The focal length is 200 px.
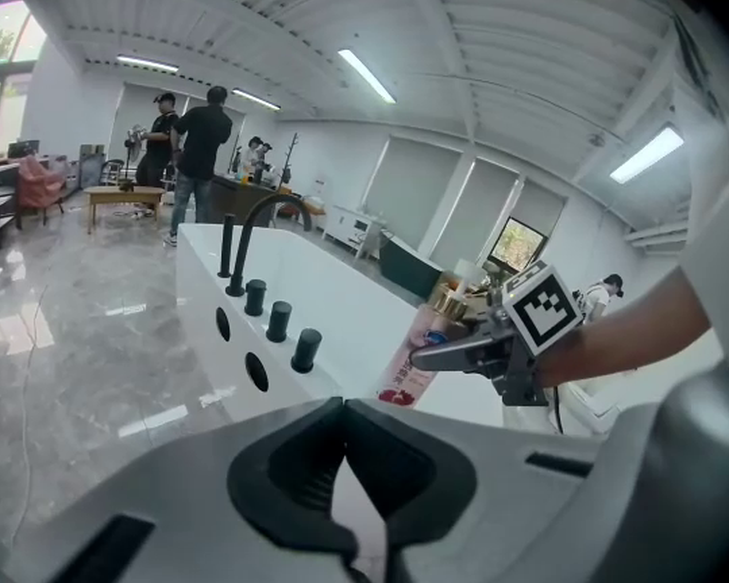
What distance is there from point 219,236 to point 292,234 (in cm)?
52.7

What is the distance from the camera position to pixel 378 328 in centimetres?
105.6

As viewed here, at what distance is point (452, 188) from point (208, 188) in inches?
151.94

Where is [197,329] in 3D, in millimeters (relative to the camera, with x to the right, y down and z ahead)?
(-736, 166, 724)

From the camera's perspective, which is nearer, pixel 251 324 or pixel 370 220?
pixel 251 324

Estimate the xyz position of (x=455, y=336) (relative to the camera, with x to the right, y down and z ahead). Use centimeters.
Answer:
(11.3, 5.5, 24.0)

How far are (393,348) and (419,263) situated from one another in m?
2.527

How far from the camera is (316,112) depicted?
14.147 ft

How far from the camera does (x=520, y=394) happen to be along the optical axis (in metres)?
0.196

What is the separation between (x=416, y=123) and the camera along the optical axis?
3.342 metres

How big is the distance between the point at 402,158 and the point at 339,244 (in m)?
2.294

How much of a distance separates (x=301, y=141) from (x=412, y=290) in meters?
5.152

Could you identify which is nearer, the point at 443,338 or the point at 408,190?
the point at 443,338

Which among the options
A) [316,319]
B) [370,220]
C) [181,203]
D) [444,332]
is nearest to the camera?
[444,332]

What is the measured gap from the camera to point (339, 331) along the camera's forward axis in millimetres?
1156

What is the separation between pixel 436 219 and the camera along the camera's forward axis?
375.6cm

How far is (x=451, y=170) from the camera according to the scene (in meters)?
3.504

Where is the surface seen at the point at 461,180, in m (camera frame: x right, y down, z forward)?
(1.818, -2.076, 3.421)

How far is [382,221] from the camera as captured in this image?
4083 millimetres

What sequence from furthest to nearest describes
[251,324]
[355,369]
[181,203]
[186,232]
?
[181,203], [355,369], [186,232], [251,324]

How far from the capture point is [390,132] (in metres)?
3.841

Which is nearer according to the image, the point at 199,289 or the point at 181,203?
the point at 199,289

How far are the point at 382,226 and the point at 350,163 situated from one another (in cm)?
181.9
